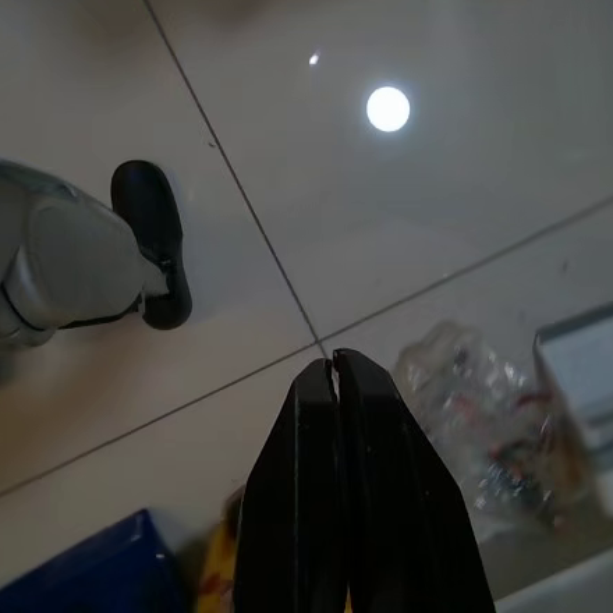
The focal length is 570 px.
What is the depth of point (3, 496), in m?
0.723
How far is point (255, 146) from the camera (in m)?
0.633
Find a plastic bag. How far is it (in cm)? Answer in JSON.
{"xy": [486, 418], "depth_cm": 67.5}
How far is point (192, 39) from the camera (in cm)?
60.6
